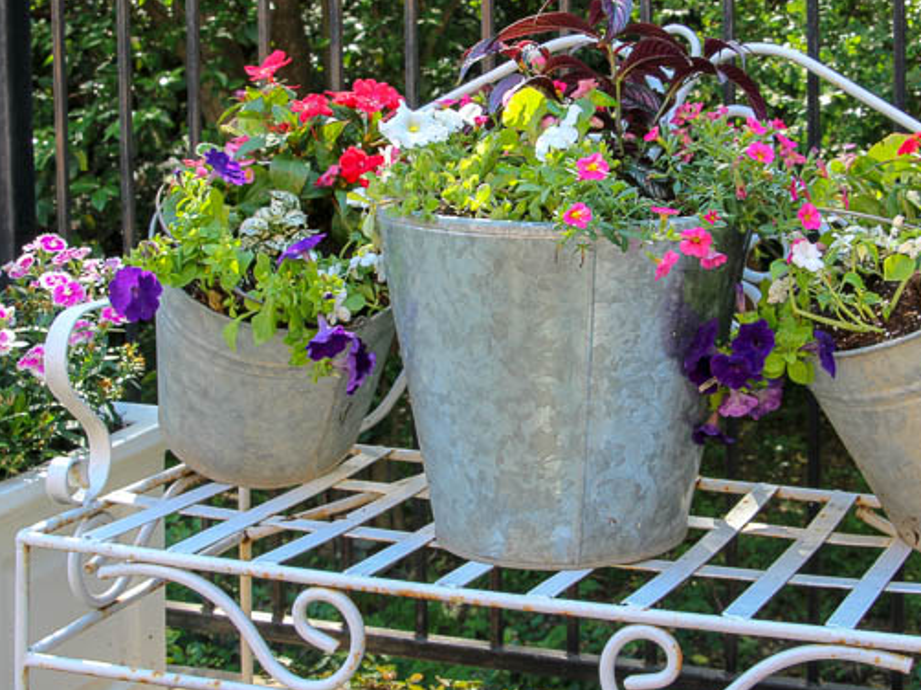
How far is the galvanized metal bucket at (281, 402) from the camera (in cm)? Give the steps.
Edges: (155, 346), (392, 346)
True size ≈ 27.8 cm
Size in the image = 392 − 155 = 237 px
Focal length ≈ 1480 px
Distance = focal length × true size ÷ size in the image = 1480 × 27.8 ÷ 237 = 173.6 cm
